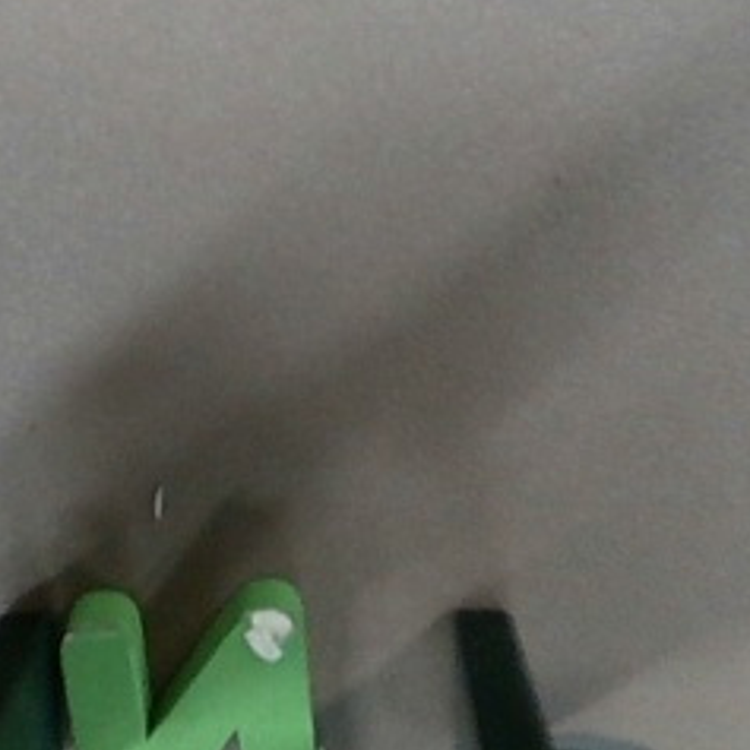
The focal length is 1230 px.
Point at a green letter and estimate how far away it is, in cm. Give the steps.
Pixel: (245, 685)
Edge pixels: (73, 727), (312, 709)
Apparent span = sqrt((312 - 73)**2 + (727 - 709)**2) = 240 px
Actual span ~ 2.9 cm
Depth = focal length * actual span / apparent span = 1230 * 2.9 / 240 = 14.9 cm
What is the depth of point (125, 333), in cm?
14.6
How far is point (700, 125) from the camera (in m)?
0.140
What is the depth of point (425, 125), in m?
0.140
